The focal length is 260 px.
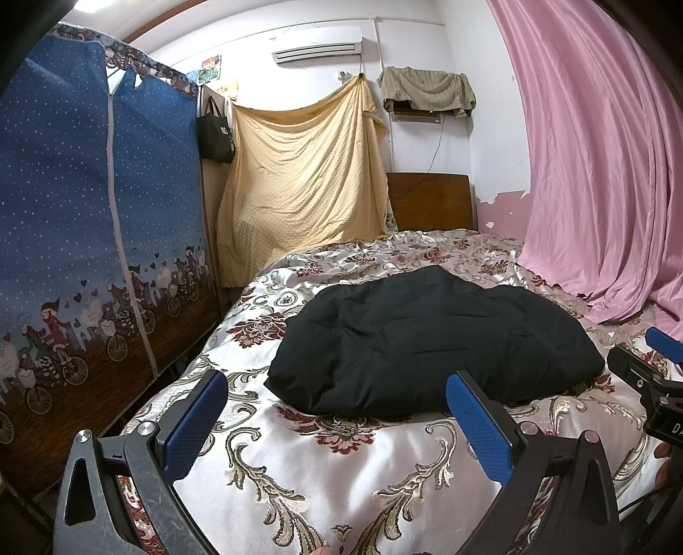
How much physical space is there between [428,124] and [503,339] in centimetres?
218.6

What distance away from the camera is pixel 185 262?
3.508ft

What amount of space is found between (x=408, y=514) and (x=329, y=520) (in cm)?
5.5

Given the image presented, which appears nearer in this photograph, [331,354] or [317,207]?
[331,354]

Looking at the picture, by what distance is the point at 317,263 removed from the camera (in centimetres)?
101.6

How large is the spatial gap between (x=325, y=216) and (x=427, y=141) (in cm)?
117.5

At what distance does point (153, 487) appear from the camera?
1.55 inches

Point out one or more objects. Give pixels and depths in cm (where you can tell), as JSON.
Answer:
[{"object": "black quilted garment", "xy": [431, 342], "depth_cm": 31.1}, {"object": "yellow sheet", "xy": [307, 179], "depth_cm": 162.3}, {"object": "blue fabric wardrobe", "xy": [94, 239]}, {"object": "wooden headboard", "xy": [431, 201], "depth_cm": 191.7}, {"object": "floral bedspread", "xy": [325, 470], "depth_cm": 17.7}, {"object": "pink curtain", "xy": [598, 162]}]

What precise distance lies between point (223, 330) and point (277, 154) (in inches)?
61.48

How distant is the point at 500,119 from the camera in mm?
1250

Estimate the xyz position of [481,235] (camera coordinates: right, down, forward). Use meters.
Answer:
(0.958, -0.413, 1.532)

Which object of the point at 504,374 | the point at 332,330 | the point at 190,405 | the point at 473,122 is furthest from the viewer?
the point at 473,122

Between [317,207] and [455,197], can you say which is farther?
[455,197]

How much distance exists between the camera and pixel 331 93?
1.638 meters

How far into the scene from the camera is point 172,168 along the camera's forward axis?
3.089 ft

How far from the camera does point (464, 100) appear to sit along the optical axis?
1.535 metres

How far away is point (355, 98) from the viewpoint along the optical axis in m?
1.638

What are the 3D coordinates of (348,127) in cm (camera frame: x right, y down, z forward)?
(7.9, -126.1, 165.3)
